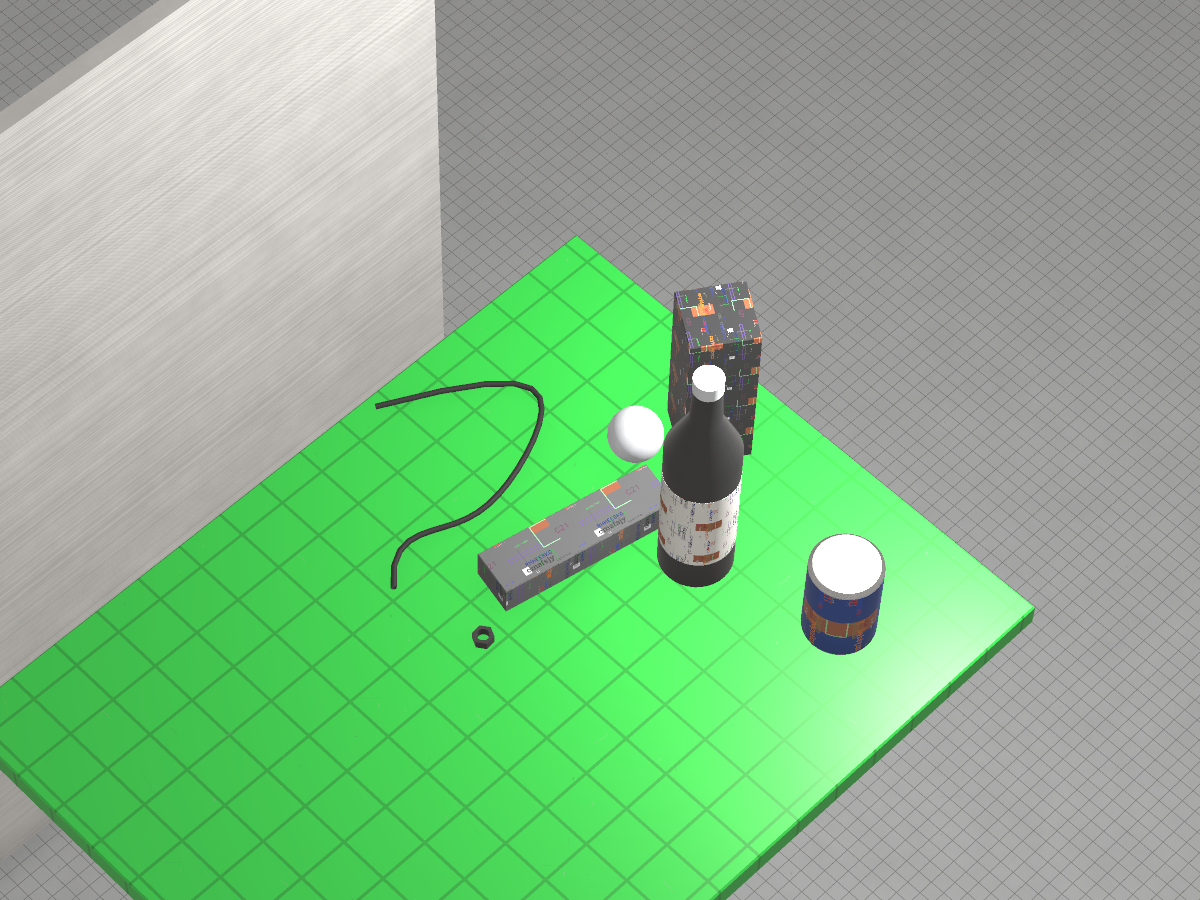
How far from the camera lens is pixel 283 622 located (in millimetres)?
3549

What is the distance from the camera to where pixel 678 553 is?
3539 mm

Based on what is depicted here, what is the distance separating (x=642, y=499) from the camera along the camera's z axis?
3.593 meters

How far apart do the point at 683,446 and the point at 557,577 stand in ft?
0.763

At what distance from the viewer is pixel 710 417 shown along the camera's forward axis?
133.01 inches

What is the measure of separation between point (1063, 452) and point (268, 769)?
1472 millimetres

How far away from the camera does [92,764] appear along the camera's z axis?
3459mm

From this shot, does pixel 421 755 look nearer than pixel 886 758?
Yes

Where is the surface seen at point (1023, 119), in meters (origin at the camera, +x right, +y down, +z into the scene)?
(0.563, -0.440, 4.889)

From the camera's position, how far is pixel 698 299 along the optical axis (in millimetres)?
3526

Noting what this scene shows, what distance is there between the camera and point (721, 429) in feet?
11.164

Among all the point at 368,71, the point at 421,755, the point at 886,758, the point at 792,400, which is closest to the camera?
the point at 421,755

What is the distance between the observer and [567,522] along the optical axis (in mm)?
3576

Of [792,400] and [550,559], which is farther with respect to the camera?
[792,400]

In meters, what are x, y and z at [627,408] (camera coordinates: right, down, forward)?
(0.027, -0.041, 3.636)

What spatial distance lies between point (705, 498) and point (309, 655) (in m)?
0.415

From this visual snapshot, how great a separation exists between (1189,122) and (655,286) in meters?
0.767
